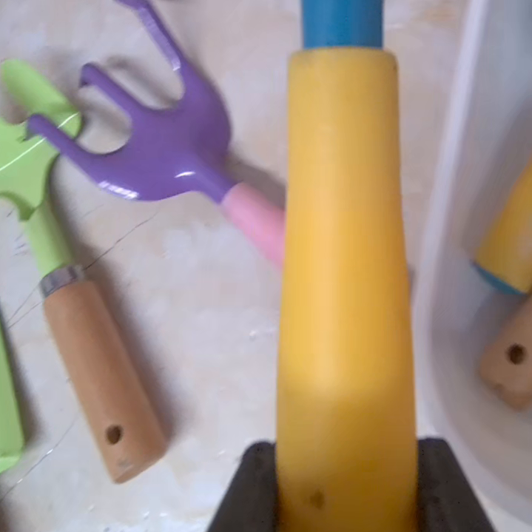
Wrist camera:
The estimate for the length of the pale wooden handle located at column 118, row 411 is 8.0cm.
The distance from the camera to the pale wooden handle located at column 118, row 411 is 20.0cm.
